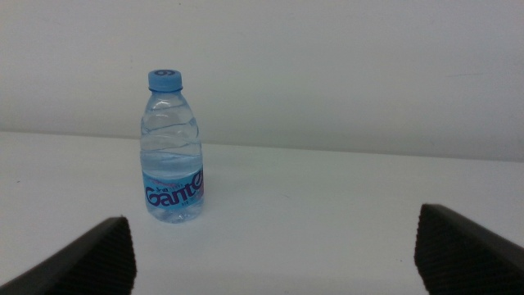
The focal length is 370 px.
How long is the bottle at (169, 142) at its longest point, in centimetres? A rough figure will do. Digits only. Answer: 17
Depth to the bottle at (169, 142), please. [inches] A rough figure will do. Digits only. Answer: 15
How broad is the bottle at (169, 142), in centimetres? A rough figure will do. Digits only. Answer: 6
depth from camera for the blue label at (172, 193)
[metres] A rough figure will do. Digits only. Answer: 0.41
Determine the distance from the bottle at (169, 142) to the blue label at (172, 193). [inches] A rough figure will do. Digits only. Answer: 2
